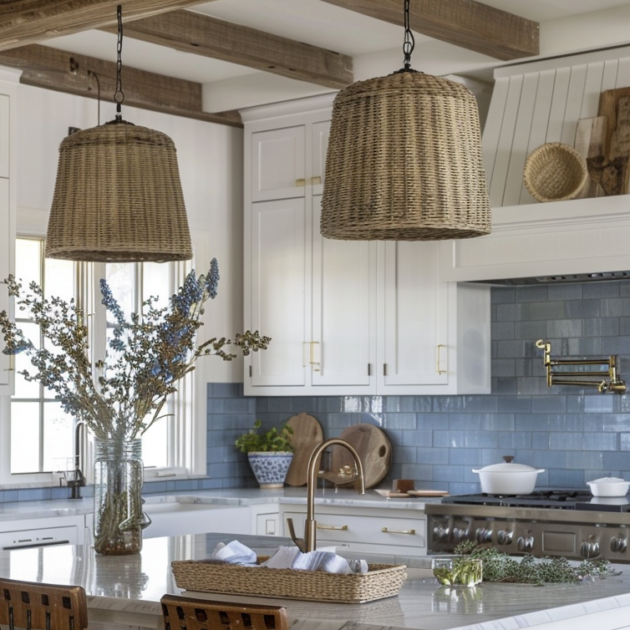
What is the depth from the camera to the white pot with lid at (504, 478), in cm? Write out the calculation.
Edges: (472, 469), (544, 469)
Physical size across the view ≈ 33.6 cm
Size in the image = 544 − 472 = 72 px
Focal length ≈ 1280 px
Distance = focal length × physical size ÷ size in the image = 1280 × 33.6 ÷ 72 = 597.3 cm
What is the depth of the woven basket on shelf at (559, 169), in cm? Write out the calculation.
Edges: (523, 172), (587, 172)
Physical size across the view ≈ 28.4 cm
Size in the image = 587 − 523 = 64 px
Distance = focal length × physical size ÷ size in the image = 1280 × 28.4 ÷ 64 = 568.0 cm
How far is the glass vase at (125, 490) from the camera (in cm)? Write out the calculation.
Edges: (122, 441), (122, 555)
Physical size across the view ≈ 37.7 cm
Size in the image = 555 − 441 = 114 px
Distance = focal length × physical size ÷ size in the image = 1280 × 37.7 ÷ 114 = 423.3 cm
